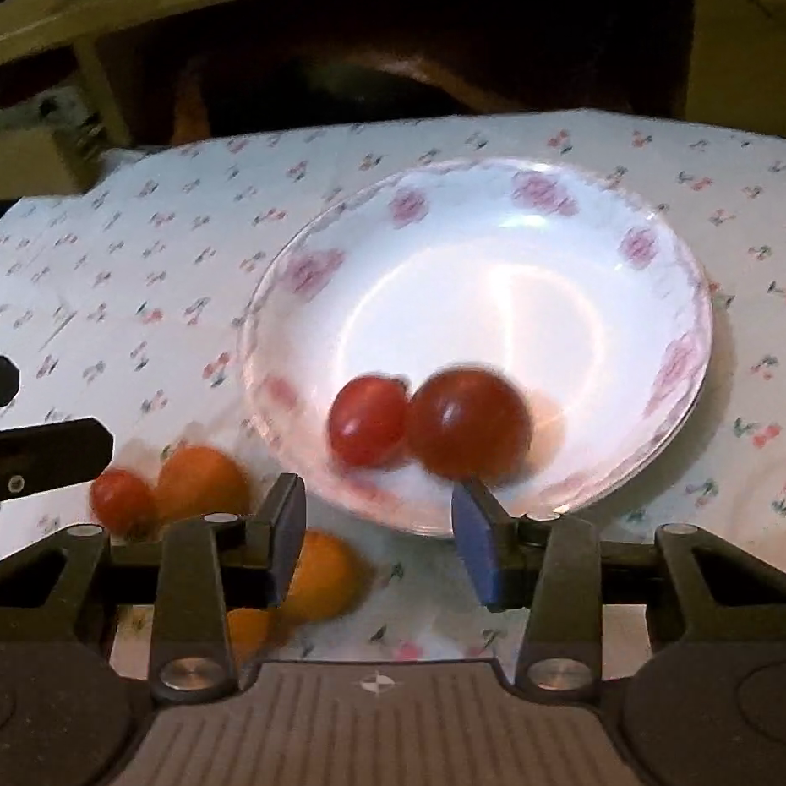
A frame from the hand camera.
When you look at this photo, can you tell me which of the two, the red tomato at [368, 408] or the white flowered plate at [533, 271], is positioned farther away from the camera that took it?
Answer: the white flowered plate
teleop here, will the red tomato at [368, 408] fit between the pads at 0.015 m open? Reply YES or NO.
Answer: NO
